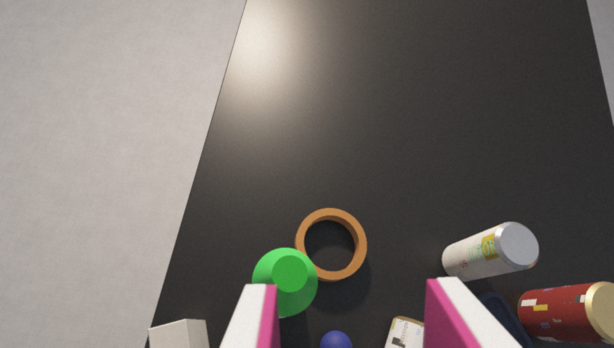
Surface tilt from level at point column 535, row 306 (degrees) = 90 degrees
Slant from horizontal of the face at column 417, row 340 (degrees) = 20 degrees
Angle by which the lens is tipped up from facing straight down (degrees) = 23 degrees
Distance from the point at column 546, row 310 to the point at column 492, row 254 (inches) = 5.1 inches
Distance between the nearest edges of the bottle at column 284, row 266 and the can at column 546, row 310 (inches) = 11.8 inches
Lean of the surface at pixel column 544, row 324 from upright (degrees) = 0 degrees
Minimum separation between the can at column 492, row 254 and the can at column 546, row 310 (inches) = 2.7 inches
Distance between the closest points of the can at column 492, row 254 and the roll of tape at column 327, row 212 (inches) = 4.5 inches
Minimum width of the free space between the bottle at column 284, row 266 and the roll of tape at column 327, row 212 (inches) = 0.5 inches
